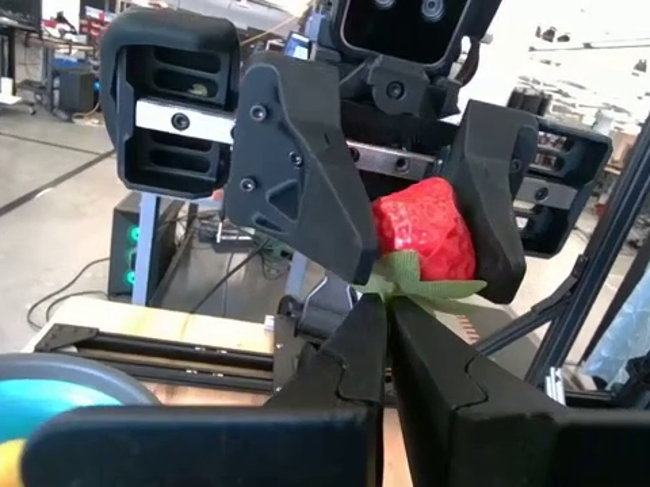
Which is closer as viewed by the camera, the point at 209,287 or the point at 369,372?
the point at 369,372

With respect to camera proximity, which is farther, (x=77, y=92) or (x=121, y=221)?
(x=77, y=92)

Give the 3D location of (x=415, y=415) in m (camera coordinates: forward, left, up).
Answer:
(0.078, -0.016, -0.031)

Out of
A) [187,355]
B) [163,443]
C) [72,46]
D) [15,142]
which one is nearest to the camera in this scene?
[163,443]

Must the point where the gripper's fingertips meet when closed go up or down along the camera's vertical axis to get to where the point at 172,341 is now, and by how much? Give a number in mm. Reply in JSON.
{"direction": "down", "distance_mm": 130}

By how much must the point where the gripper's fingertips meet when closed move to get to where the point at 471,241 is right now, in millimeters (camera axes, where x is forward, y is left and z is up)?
(11, -26, 21)

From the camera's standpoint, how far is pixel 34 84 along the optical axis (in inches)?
195.94

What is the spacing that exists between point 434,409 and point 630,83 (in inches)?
233.86

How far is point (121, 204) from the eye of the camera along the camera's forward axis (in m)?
2.079

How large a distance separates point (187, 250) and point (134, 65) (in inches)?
102.50

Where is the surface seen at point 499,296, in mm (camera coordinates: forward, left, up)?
(109, -44, -14)

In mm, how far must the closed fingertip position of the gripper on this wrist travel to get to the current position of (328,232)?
27

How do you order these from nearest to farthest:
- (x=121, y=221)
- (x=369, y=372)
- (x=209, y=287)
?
1. (x=369, y=372)
2. (x=121, y=221)
3. (x=209, y=287)

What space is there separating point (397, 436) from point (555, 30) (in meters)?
5.451

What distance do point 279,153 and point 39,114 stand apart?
6.253m

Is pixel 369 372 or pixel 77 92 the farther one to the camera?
pixel 77 92

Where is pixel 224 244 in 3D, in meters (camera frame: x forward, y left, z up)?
(2.703, 0.609, -0.005)

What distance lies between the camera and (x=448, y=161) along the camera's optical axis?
0.154 meters

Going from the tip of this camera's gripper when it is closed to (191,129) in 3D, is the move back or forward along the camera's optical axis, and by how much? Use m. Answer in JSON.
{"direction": "forward", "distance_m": 0.050}

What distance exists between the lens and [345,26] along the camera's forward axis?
0.557 feet

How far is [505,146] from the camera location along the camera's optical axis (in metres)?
0.151

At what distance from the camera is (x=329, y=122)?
0.138m

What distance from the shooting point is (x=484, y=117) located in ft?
0.504

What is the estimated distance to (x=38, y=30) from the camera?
476.4cm

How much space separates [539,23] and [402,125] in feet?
18.564

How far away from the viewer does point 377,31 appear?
17.1 cm

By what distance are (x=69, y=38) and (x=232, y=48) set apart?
5886 mm
